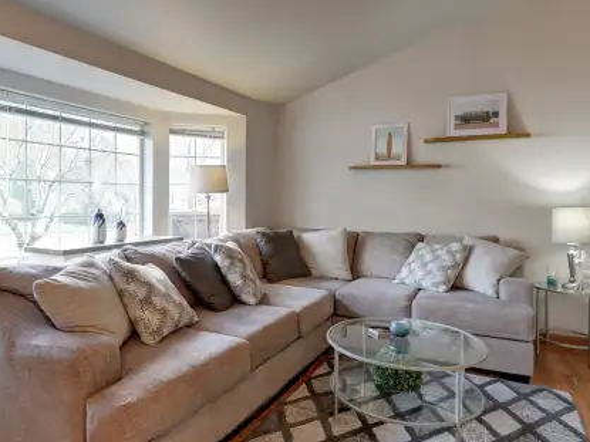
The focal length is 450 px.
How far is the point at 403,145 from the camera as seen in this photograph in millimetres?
4307

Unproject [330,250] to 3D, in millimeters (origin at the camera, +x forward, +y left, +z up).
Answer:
(4005, -304, -262)

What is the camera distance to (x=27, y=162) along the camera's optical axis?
306 cm

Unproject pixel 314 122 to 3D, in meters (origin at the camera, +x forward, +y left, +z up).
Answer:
(4.71, -0.20, 1.03)

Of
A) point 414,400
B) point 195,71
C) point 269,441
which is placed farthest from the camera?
point 195,71

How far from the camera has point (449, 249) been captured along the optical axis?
3609 millimetres

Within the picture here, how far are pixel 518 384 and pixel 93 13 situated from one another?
3.38m

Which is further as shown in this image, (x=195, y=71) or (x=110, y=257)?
(x=195, y=71)

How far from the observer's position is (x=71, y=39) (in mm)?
2544

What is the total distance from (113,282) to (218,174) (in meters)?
1.89

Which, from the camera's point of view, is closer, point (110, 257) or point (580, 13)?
point (110, 257)

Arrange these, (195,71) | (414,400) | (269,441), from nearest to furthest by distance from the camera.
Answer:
(269,441), (414,400), (195,71)

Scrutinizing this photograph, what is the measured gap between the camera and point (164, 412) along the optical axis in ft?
5.55

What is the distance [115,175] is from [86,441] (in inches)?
101

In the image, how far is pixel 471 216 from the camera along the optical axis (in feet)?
13.4

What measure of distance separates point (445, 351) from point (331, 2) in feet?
7.56

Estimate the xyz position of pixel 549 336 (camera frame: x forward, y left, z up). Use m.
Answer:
(3.84, -2.08, -0.94)

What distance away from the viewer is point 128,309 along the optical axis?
85.5 inches

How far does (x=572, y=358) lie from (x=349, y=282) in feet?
5.60

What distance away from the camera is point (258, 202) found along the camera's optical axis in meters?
4.65

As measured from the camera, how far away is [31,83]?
292 centimetres

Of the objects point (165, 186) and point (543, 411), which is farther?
point (165, 186)

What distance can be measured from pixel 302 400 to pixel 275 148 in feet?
9.67
